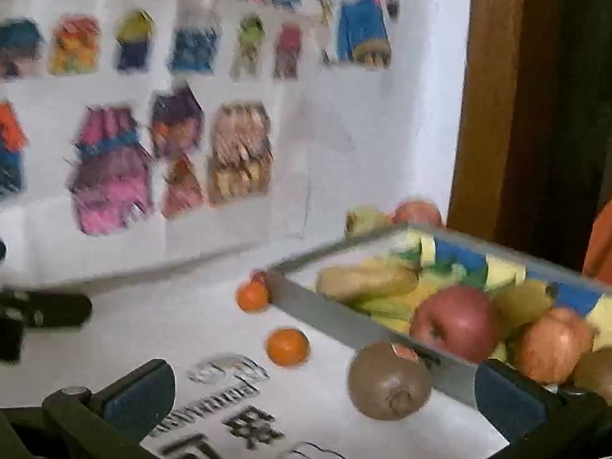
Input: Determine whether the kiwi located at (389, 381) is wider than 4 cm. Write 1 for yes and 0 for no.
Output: 1
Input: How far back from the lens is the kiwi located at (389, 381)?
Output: about 29.3 cm
